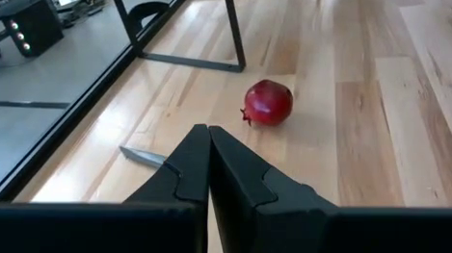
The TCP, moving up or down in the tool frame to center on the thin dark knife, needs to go 127 mm down.
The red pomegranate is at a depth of 306 mm.
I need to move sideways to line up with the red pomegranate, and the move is 75 mm right.
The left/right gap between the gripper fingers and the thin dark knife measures 51 mm left.
